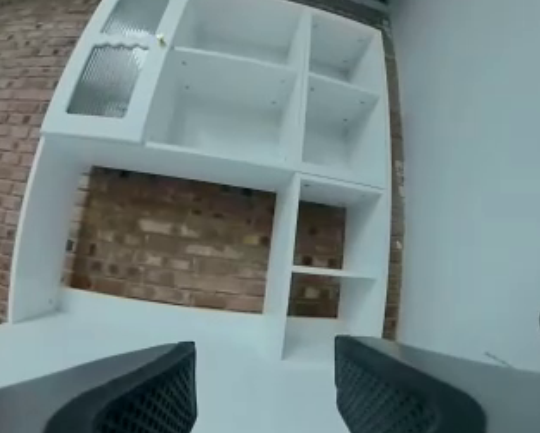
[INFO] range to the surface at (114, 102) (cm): 58.7
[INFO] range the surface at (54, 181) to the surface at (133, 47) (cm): 44.9
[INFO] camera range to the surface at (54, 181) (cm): 61.1
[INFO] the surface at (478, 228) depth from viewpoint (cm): 72.1
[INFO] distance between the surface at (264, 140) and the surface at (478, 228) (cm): 79.1
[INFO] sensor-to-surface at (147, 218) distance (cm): 85.2
